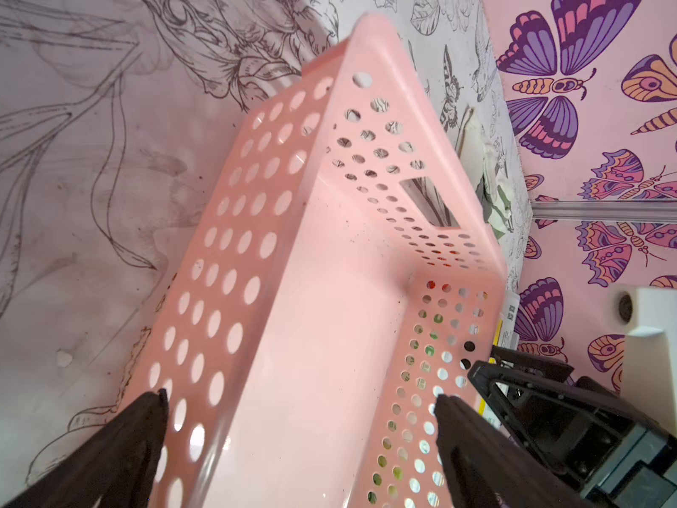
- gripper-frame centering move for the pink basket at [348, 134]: right by 23 mm; up by 71 mm
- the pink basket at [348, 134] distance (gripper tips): 118 mm
